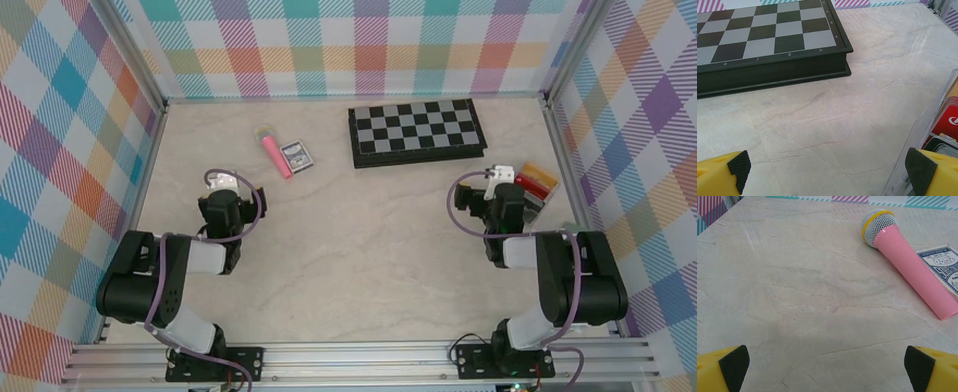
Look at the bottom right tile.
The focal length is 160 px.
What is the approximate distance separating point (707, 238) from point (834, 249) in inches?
8.68

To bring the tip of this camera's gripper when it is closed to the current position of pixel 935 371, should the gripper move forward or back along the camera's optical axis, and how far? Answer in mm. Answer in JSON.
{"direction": "back", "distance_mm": 24}

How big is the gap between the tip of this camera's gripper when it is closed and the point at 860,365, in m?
0.067

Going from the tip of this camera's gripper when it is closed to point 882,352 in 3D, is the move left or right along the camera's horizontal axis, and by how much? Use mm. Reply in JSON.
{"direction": "right", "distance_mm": 53}

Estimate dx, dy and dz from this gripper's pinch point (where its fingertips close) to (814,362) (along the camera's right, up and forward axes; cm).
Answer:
(-1.1, -2.7, 5.3)

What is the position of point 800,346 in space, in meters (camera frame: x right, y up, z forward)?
(-0.024, -0.050, 0.155)

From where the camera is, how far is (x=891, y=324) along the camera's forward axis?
170 millimetres

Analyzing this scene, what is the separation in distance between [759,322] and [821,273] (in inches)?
3.89

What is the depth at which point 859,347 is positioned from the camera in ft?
0.504

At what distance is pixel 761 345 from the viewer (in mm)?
156

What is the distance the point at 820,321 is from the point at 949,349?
0.128 meters

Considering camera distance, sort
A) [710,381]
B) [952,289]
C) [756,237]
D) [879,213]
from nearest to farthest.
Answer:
1. [710,381]
2. [952,289]
3. [879,213]
4. [756,237]

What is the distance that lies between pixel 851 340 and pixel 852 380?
1.40 inches

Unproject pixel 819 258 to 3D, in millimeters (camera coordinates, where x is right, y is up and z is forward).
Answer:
(-9, 54, 238)

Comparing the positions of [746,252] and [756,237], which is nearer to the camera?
[746,252]

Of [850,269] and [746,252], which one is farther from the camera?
[746,252]

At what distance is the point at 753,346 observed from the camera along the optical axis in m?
0.155

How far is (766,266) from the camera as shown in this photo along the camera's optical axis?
0.227m

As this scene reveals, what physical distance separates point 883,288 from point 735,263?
209 mm

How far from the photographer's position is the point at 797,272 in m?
0.218

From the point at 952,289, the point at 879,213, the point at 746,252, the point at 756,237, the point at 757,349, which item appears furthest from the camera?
the point at 756,237

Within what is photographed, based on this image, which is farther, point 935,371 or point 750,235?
point 750,235

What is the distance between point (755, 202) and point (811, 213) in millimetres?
141

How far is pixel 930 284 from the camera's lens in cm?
17.6

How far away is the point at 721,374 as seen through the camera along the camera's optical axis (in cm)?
7.0

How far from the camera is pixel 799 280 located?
209 millimetres

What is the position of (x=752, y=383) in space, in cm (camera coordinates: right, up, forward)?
(-6.2, -7.6, 13.5)
